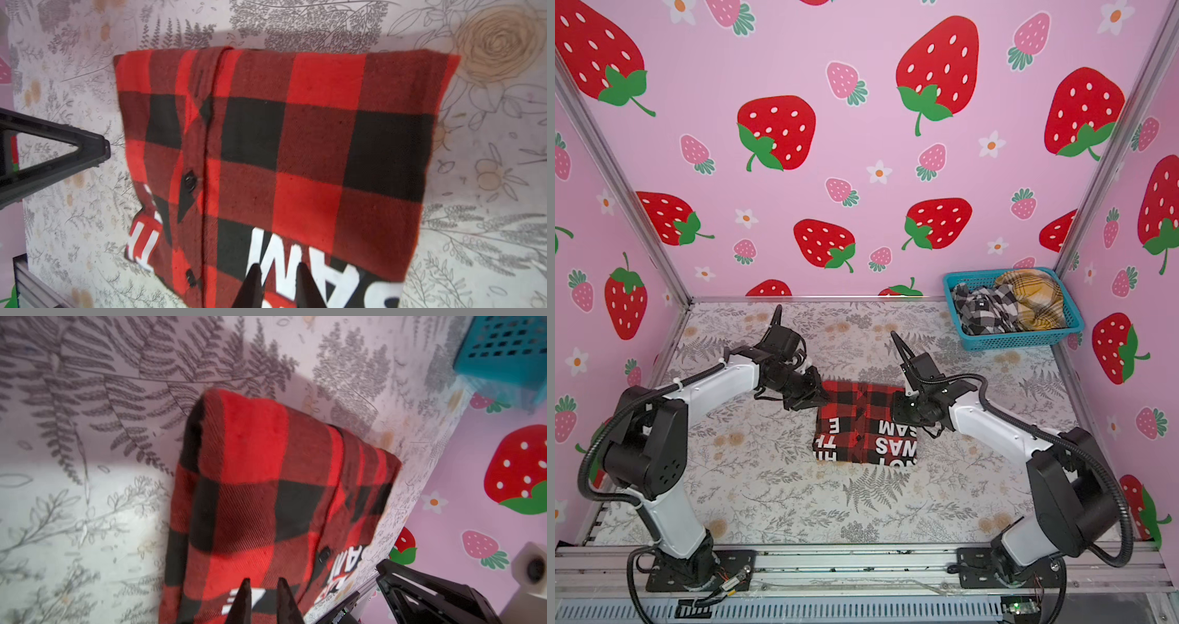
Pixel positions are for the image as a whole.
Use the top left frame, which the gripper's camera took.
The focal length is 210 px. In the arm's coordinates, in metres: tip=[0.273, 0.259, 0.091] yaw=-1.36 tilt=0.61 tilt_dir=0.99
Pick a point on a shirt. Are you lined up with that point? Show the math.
Shirt: pixel (290, 143)
Going straight down, the gripper lands at: (304, 240)
Error right in the picture ≈ -0.008 m
Error up in the picture ≈ 0.057 m
Picture right, in the arm's axes = (cos(yaw), sin(yaw)) = (cos(-1.36), sin(-1.36)) = (0.209, -0.978)
Picture up, in the arm's axes = (-sin(yaw), cos(yaw)) = (0.978, 0.209)
Move = error right × picture right + error up × picture up = -0.008 × (0.209, -0.978) + 0.057 × (0.978, 0.209) = (0.054, 0.020) m
Goal = tip + move = (0.273, 0.259) + (0.054, 0.020) = (0.327, 0.279) m
Length of the move = √(0.054² + 0.020²) = 0.058 m
Lined up (within 0.02 m)? 0.058 ≥ 0.02, so no
